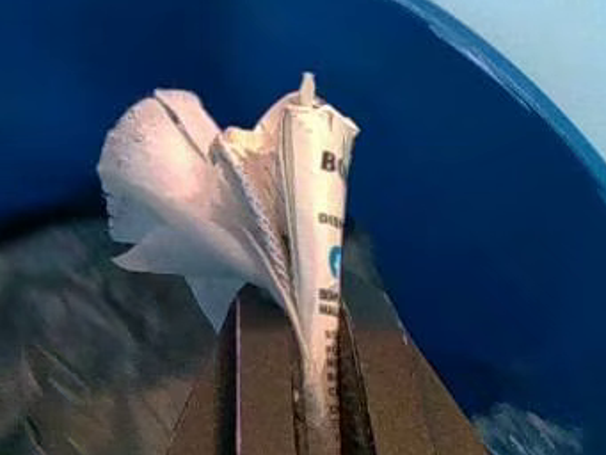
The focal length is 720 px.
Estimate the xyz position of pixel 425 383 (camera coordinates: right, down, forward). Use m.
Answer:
(0.013, 0.017, 0.079)

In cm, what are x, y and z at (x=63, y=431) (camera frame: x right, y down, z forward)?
(-6.4, 5.4, 18.8)

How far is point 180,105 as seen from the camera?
4.88 inches

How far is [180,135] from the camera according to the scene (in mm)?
117

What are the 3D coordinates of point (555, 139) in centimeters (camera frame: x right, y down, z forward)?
(8.8, -3.1, 25.7)

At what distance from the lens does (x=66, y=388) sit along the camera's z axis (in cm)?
19.5

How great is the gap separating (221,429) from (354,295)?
25mm

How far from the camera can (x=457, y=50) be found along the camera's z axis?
10.14 inches

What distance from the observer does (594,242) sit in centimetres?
25.8

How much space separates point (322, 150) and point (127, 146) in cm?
4.0

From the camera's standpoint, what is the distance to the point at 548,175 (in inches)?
10.33

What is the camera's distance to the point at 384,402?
0.075 meters

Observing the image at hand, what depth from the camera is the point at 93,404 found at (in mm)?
190

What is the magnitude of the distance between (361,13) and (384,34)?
0.012 meters

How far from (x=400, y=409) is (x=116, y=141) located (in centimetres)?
7.3

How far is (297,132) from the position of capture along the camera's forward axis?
0.099 meters

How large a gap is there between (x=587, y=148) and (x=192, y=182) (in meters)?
0.188
